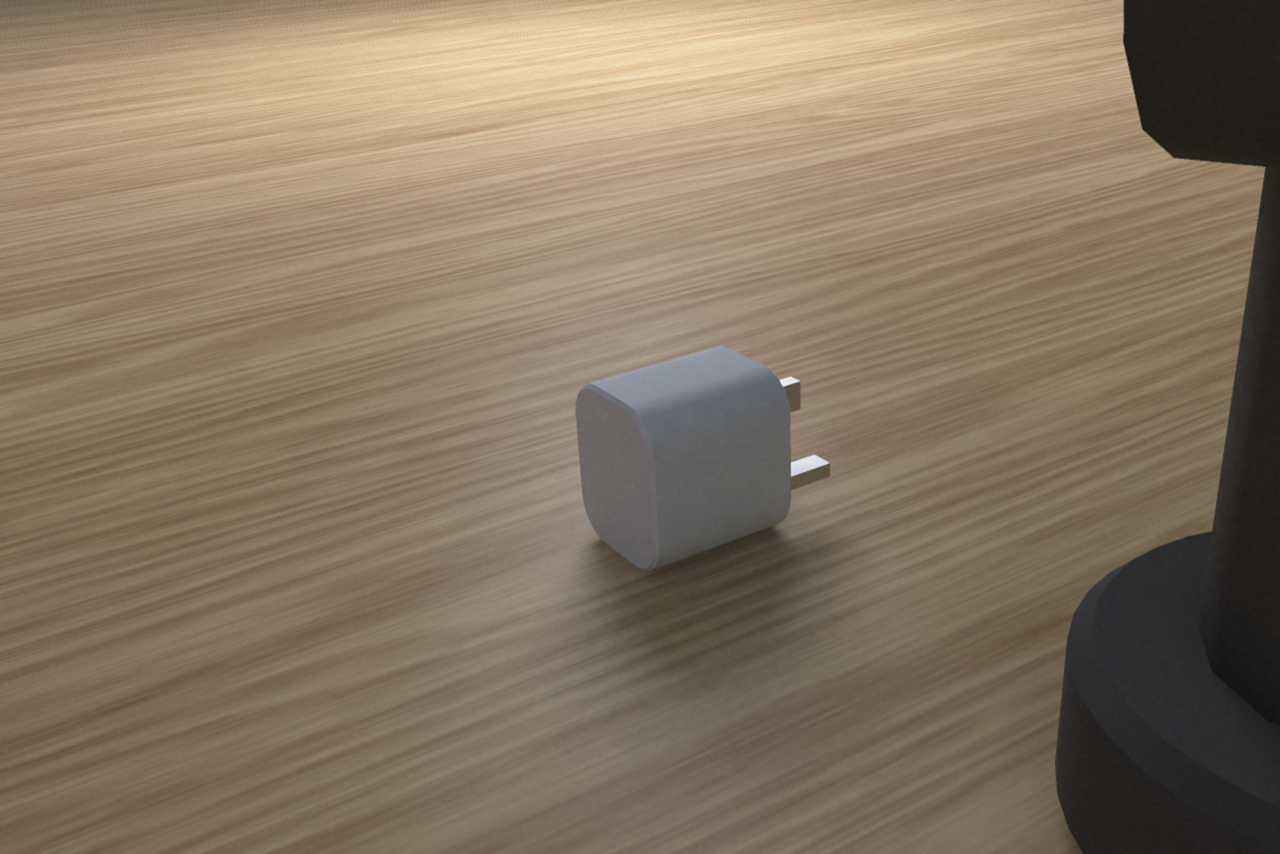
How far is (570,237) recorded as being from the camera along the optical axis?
1.941 ft

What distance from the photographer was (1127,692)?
20.5cm

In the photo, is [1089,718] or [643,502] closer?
[1089,718]

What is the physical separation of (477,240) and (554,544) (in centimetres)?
29.5

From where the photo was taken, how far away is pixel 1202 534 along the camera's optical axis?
0.815 feet

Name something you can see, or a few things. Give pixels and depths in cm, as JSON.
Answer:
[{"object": "charger", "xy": [688, 455], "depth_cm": 30.0}]

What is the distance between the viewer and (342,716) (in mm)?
268

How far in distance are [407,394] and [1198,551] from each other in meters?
0.263

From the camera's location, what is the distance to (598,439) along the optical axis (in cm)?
31.5

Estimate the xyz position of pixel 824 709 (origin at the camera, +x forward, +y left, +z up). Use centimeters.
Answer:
(26.2, -3.8, -5.8)

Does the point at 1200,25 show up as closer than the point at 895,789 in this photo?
Yes

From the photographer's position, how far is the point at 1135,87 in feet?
0.570

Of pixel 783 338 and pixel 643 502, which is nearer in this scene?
pixel 643 502

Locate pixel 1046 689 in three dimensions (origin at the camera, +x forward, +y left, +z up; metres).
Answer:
(0.264, -0.084, -0.054)

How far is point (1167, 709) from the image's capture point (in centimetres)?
20.0

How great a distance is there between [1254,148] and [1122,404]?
22.4 centimetres

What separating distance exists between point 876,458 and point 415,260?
27.8 cm

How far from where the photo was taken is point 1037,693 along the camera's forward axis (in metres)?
0.263
